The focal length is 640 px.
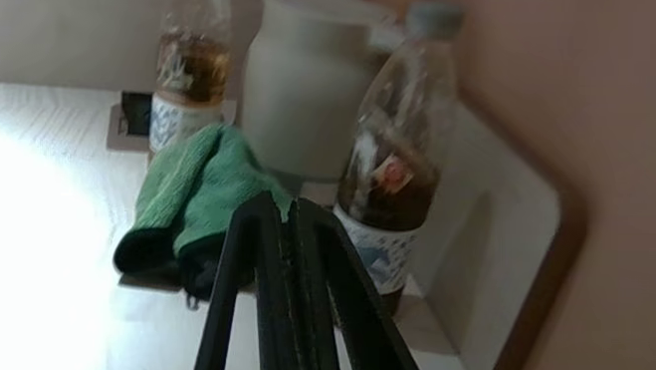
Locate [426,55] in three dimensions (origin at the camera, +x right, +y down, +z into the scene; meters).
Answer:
(0.055, -0.075, 0.398)

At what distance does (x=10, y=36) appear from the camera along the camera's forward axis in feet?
2.437

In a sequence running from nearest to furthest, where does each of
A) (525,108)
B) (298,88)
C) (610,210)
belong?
(610,210) < (525,108) < (298,88)

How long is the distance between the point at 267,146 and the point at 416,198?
0.195 meters

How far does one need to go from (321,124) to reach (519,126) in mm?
167

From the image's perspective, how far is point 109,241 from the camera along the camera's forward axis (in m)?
0.515

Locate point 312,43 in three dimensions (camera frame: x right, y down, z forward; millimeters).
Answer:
(-16, -115, 544)

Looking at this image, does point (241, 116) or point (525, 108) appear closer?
point (525, 108)

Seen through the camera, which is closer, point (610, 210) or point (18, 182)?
point (610, 210)

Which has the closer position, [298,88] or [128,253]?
[128,253]

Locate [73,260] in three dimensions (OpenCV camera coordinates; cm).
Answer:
(-20.3, 6.0, 48.2)

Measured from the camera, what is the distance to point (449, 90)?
0.407m

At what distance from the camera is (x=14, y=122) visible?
2.212 feet

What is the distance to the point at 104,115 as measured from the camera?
0.735 m

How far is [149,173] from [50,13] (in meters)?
0.331

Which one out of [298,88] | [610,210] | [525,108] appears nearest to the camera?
[610,210]

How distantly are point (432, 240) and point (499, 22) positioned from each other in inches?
6.67

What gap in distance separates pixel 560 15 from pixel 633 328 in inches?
7.73

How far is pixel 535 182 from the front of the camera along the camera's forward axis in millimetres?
410

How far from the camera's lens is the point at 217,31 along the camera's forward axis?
1.820ft

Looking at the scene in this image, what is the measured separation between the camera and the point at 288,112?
0.562 meters

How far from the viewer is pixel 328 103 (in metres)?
0.556

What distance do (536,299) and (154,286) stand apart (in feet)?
0.884
